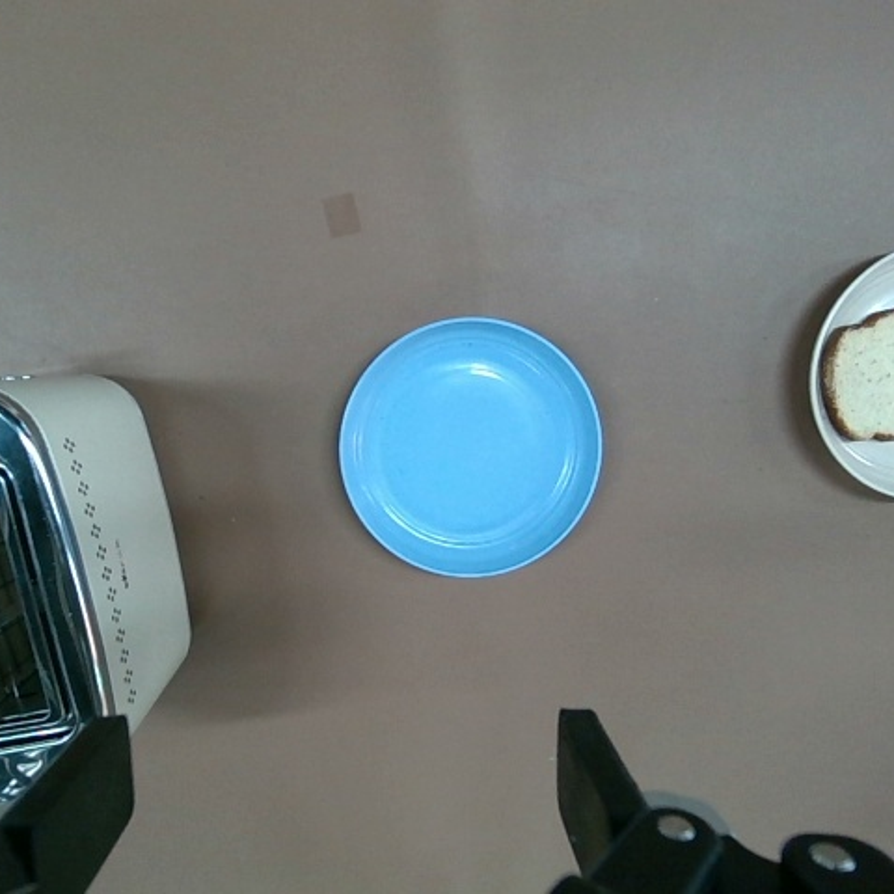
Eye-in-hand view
Q: Relative to the TCP, is the blue plate at (470,433) off to the right? Format: JSON
A: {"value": true}
Q: The distance from the gripper fingertips to the toaster at (19,479) is what in m? Round it. Format: JSON
A: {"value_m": 0.30}
Q: For the blue plate at (470,433), give the up-or-down offset from the gripper's boresight in the wrist image. I need it in m. Round it. Format: JSON Positive means up.
A: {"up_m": 0.04}
Q: Would moving the gripper 0.3 m in its pointing direction leave it still before the blue plate at (470,433)? Format: JSON
A: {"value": true}
